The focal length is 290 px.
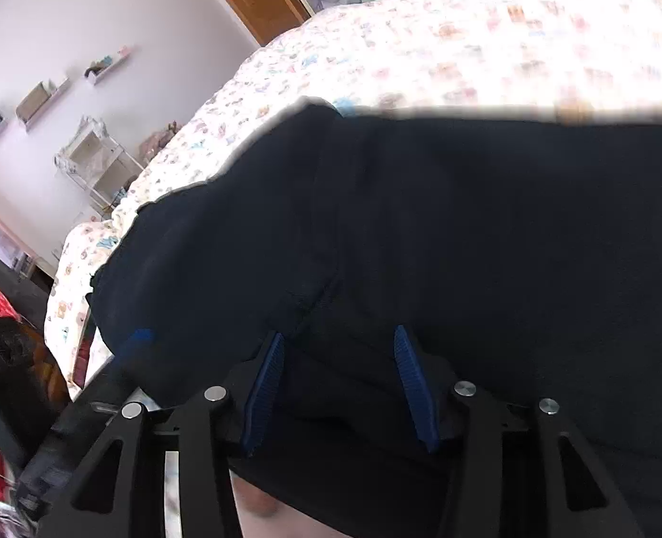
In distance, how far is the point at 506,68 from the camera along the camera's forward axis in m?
0.173

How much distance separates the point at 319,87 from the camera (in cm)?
34.7

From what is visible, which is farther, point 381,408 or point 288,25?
point 288,25

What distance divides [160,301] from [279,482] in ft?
0.547

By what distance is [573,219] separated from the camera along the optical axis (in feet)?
0.306

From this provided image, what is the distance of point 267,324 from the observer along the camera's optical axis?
0.518 ft

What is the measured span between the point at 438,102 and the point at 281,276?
17.6 cm

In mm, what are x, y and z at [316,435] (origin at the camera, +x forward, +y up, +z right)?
(108, -69, -7)

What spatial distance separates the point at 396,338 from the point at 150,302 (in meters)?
0.195

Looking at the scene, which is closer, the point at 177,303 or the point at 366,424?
the point at 366,424

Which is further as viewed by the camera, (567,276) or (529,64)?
(529,64)

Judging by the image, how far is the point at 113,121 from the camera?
60.99 inches

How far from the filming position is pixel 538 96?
5.50 inches

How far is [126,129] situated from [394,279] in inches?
96.56

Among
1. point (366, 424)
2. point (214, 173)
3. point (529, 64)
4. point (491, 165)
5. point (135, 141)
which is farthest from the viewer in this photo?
point (135, 141)

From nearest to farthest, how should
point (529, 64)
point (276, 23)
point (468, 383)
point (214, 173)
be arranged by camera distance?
point (468, 383) < point (529, 64) < point (214, 173) < point (276, 23)

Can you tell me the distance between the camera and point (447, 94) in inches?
7.52

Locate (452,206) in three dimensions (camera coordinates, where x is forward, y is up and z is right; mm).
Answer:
(127, 29, 57)

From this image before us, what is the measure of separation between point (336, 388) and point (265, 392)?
4.5 cm

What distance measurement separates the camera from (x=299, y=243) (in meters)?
0.166

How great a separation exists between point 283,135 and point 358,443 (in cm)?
20.8

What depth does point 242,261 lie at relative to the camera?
18.7 centimetres

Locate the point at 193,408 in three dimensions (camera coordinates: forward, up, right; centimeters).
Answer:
(6.5, -3.7, -3.6)
